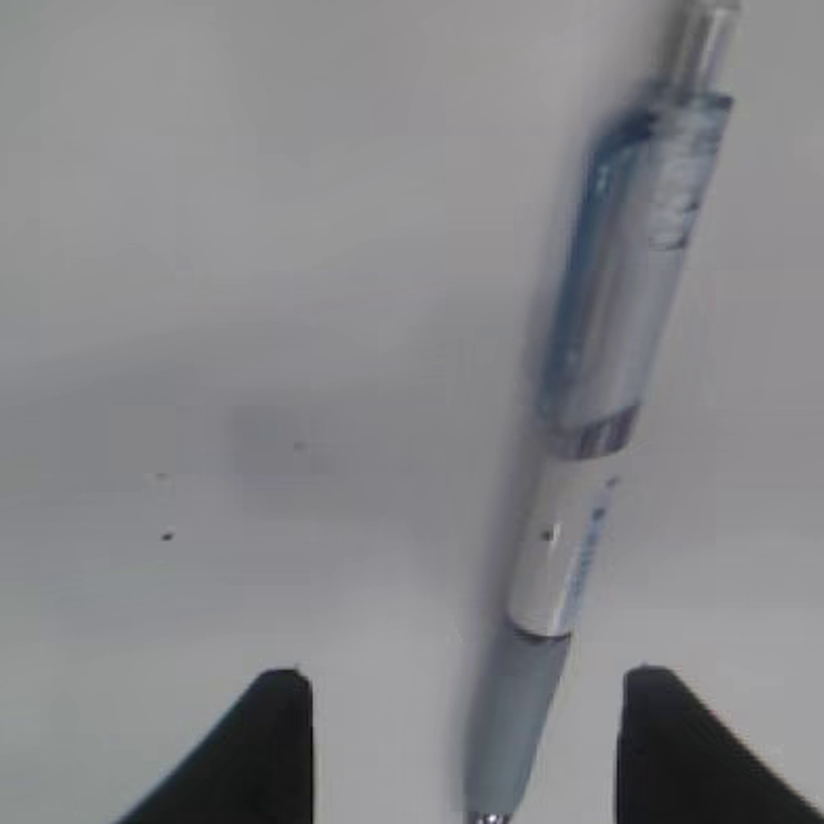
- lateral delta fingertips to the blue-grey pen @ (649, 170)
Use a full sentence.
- Compared with the fingertips, the blue-grey pen @ (649, 170) sits off to the side by 24 millimetres right.
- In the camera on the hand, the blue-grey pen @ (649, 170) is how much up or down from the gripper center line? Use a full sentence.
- In the wrist camera image, the vertical offset of the blue-grey pen @ (649, 170) from the gripper's pointing line is 61 millimetres up.
